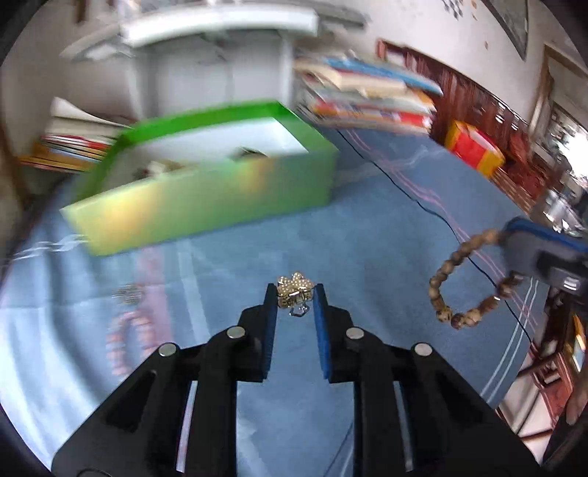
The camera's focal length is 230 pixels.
[request] How far away does the spot at (302,388) sit from the point where this was shot?
[reply] 12.6 cm.
[request] Could you estimate how far the blue bedspread at pixel (386,228) is from the camera?
[reply] Approximately 23.7 cm.
[request] How much farther off is the spot at (308,145) than the green box at pixel (206,206)?
[reply] The spot at (308,145) is farther by 6.4 cm.
[request] If you measured straight from the gold brooch at pixel (295,291) to the blue bedspread at pixel (386,228) with a ruler, what would you get?
[reply] About 15.8 cm apart.
[request] Tell me which of the gold brooch at pixel (295,291) and the spot at (265,88) sits nearer to the lens.
[reply] Pretty sure it's the gold brooch at pixel (295,291).
[request] If I'm looking through this camera, how far away is the spot at (163,93)?
[reply] Somewhere near 39.7 cm.
[request] the spot at (214,122) vs the spot at (270,409), which is further away
[reply] That would be the spot at (214,122).
[request] what's the real distance the spot at (163,93) to the green box at pixel (206,206)
[reply] Looks like 43.8 cm.
